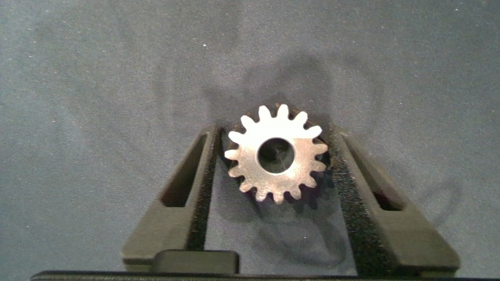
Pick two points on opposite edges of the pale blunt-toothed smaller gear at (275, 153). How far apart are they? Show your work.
Physical span ≈ 3.6 cm
Opposite edges: (272, 193), (280, 106)
Span in pixels = √((280 - 272)² + (193 - 106)²) = 87 px
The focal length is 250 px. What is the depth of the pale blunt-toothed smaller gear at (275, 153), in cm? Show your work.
Distance = focal length · physical span / span in pixels = 250 · 3.6 / 87 = 10.3 cm
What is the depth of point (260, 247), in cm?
14.0
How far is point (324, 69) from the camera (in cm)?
12.4
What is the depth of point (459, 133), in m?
0.129
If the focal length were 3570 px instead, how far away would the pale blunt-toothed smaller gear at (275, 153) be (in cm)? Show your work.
Distance = focal length · physical span / span in pixels = 3570 · 3.6 / 87 = 147.7 cm
